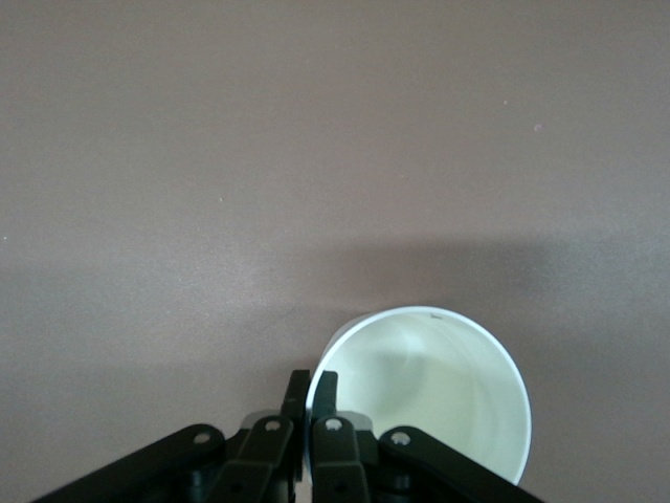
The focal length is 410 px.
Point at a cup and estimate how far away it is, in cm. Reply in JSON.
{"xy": [422, 367], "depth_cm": 19.9}
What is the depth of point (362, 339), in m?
0.20
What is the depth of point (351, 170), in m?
0.22
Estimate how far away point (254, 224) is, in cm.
22.1
